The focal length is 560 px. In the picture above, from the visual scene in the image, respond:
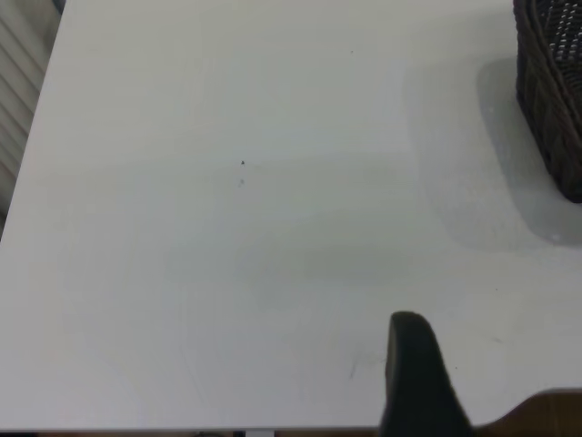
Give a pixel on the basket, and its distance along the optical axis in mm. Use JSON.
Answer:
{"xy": [549, 100], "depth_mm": 413}

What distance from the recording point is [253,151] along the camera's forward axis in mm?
521

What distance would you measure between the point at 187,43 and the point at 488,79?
30.9cm

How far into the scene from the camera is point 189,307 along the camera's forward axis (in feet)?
1.493

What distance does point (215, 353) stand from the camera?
0.435 m

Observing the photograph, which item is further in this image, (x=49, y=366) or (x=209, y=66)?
(x=209, y=66)

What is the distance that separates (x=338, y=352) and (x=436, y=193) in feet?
0.539

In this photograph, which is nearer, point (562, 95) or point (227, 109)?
point (562, 95)

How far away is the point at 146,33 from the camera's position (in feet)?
1.983

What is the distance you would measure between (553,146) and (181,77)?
0.355m

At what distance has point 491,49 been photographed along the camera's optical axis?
0.558 meters

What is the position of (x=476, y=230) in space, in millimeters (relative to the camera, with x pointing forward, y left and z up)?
(466, -149, -5)

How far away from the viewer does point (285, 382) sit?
421mm

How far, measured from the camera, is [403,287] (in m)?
0.448

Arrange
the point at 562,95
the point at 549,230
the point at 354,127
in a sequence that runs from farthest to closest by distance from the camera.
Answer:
1. the point at 354,127
2. the point at 549,230
3. the point at 562,95

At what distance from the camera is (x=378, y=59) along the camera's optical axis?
563mm

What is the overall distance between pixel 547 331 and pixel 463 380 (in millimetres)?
76

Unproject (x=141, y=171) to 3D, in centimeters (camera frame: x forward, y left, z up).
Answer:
(52.1, 14.5, 5.0)
